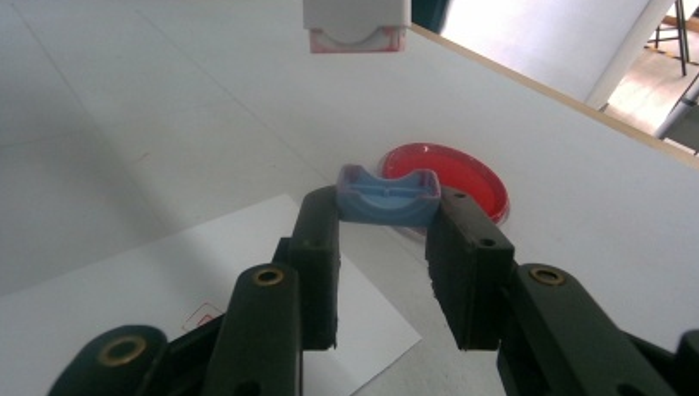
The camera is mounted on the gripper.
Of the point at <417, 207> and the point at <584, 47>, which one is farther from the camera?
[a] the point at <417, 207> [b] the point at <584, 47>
[b] the point at <584, 47>
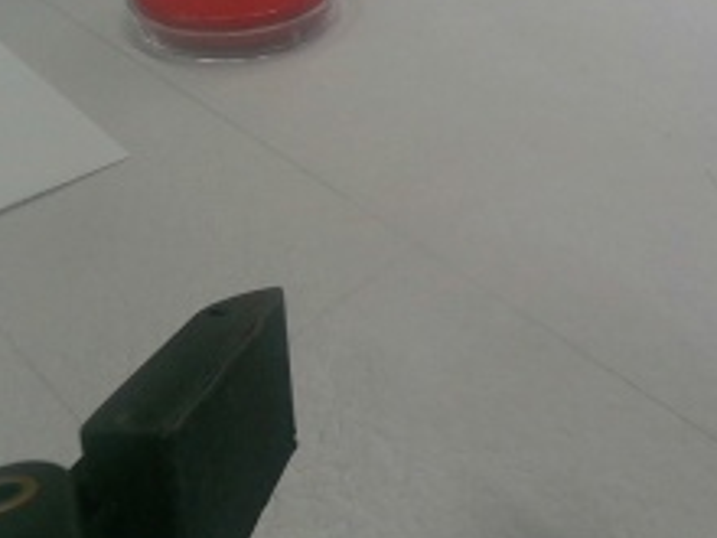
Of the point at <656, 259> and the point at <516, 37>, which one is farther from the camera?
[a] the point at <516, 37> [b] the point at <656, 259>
[a] the point at <516, 37>
